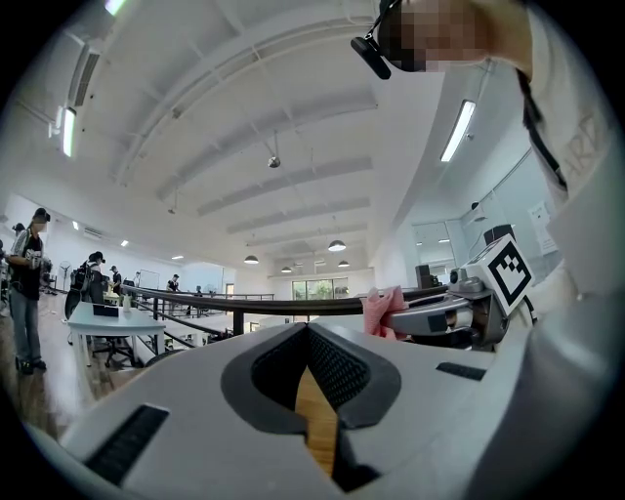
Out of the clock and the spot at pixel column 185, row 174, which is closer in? There isn't a clock in this view.
